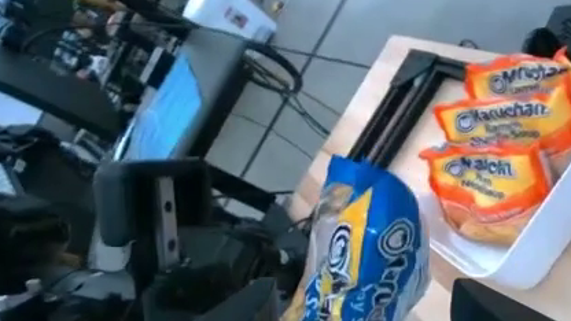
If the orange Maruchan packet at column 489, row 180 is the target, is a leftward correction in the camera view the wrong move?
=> yes
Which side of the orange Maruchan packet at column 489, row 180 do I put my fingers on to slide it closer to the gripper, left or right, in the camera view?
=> right
